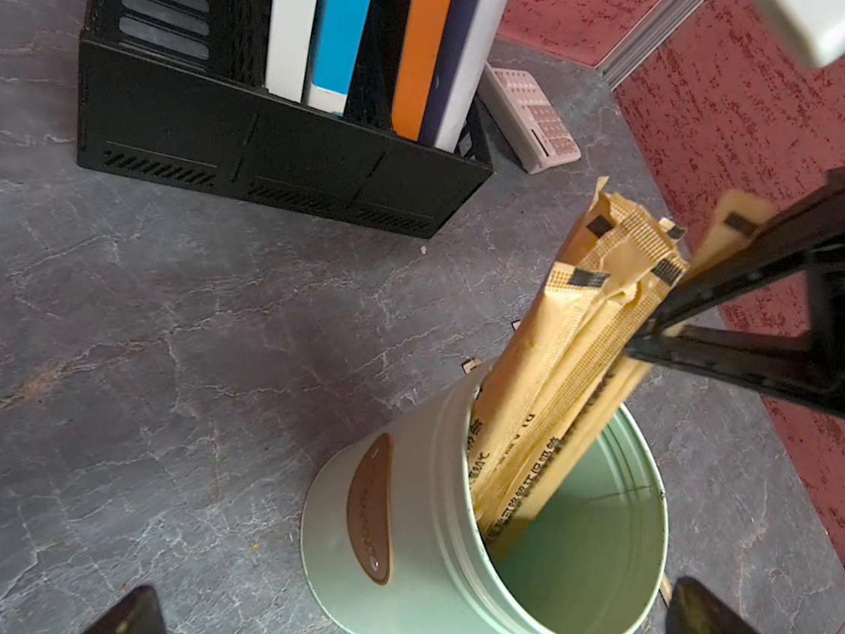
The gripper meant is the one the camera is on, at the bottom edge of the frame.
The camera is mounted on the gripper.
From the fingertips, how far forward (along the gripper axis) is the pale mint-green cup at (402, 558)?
approx. 0.075 m

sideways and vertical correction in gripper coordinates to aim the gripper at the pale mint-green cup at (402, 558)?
left: 0.005 m; down: 0.080 m

